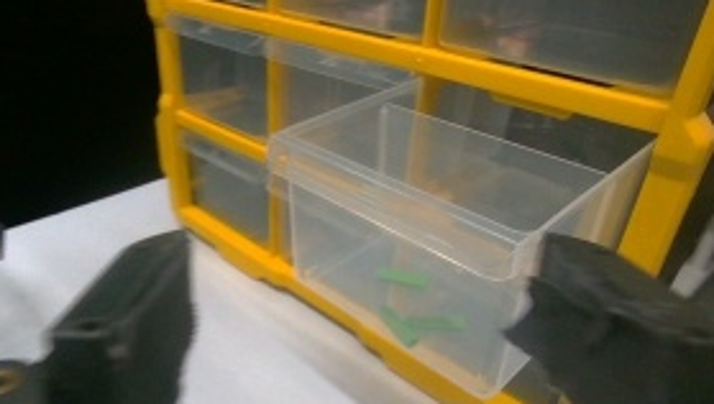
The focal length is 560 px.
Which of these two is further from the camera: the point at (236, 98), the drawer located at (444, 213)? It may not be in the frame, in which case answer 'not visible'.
The point at (236, 98)

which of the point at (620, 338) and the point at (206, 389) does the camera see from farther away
The point at (206, 389)

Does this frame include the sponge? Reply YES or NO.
NO

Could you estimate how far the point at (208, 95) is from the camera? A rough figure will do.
45 cm

